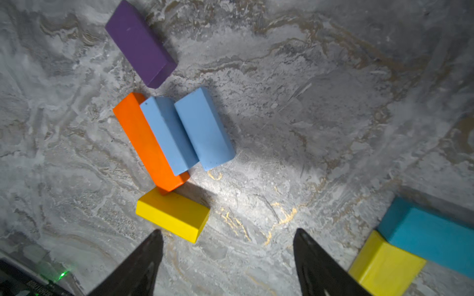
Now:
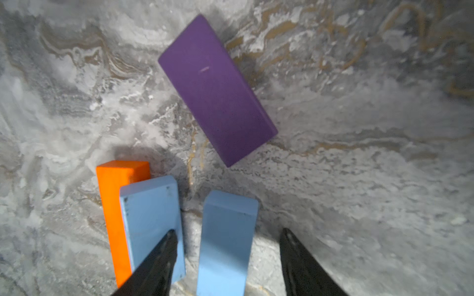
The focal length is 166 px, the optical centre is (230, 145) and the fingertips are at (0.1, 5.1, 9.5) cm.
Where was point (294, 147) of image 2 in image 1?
[188, 75]
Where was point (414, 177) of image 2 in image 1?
[248, 83]
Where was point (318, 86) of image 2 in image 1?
[194, 36]
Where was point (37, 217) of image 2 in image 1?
[41, 155]
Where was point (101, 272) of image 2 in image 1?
[86, 189]
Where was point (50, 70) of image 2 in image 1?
[46, 46]
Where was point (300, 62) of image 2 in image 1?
[184, 23]
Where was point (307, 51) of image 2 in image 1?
[186, 17]
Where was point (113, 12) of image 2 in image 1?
[83, 5]
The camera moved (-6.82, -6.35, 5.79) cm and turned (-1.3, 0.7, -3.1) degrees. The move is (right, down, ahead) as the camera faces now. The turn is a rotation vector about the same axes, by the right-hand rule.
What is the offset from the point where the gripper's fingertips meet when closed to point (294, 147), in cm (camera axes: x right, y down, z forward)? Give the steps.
Match in image 1: (188, 75)
Lens distortion: small
With the camera's turn undone = (188, 75) rotated by (1.3, -0.7, 3.1) degrees = (189, 68)
Parallax in x = 189 - 294 = -105 px
Pixels from centre = 189 - 230 = -41 px
Depth = (focal length * move right - pixels from centre * move ahead) / parallax = (166 * (-6.82) - (-41) * 5.79) / (-105) = (-1132.12 - (-237.39)) / (-105) = -894.73 / (-105) = 8.5 cm
Right of the camera = (x - centre x) * depth / focal length = (294 - 230) * 8.5 / 166 = 3.3 cm
Down from the camera = (y - centre y) * depth / focal length = (147 - 145) * 8.5 / 166 = 0.1 cm
Offset = (right, down, depth) - fingertips = (3.3, 0.1, 8.5) - (0.1, 5.1, 9.5) = (3.2, -5.0, -1.0) cm
Between the fingers? no
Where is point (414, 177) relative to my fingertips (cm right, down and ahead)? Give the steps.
Match in image 1: (248, 83)
Lens distortion: small
With the camera's turn undone = (248, 83) rotated by (1.3, -0.7, 3.1) degrees = (250, 80)
Parallax in x = 250 - 414 = -164 px
Pixels from centre = 250 - 230 = 20 px
Depth = (focal length * move right - pixels from centre * move ahead) / parallax = (166 * (-6.82) - 20 * 5.79) / (-164) = (-1132.12 - 115.8) / (-164) = -1247.92 / (-164) = 7.6 cm
Right of the camera = (x - centre x) * depth / focal length = (414 - 230) * 7.6 / 166 = 8.4 cm
Down from the camera = (y - centre y) * depth / focal length = (177 - 145) * 7.6 / 166 = 1.5 cm
Offset = (right, down, depth) - fingertips = (8.4, 1.5, 7.6) - (0.1, 5.1, 9.5) = (8.3, -3.6, -1.9) cm
Between the fingers? no
